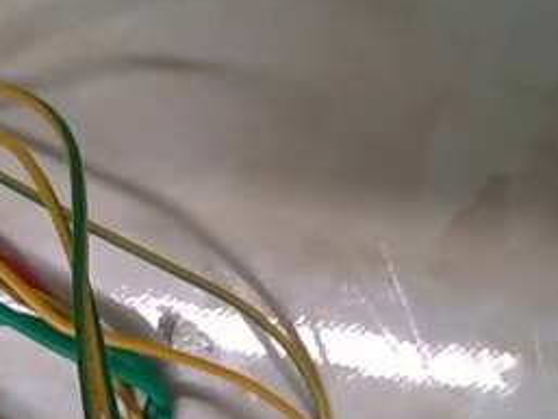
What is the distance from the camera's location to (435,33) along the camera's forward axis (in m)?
0.13

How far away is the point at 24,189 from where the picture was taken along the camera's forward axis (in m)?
0.15

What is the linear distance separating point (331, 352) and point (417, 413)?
1.8 cm

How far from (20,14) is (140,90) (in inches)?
0.96

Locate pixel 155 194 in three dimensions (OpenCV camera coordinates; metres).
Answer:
(-0.022, -0.003, 0.147)

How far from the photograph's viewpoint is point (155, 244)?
149 millimetres

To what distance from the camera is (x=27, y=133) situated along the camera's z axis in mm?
147

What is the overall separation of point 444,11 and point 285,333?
6.0cm

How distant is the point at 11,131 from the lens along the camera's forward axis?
147 millimetres

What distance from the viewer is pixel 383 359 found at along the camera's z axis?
0.493ft

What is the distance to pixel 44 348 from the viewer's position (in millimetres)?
158

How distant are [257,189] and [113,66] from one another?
0.104 feet

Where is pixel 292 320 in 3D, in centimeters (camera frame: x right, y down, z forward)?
(0.2, 1.9, 15.0)

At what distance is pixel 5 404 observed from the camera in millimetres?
163

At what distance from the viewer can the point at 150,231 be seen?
149 mm

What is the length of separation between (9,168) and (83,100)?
19 millimetres

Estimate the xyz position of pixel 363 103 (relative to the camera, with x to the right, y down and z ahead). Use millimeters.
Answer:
(13, -17, 138)

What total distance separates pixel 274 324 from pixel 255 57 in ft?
0.15
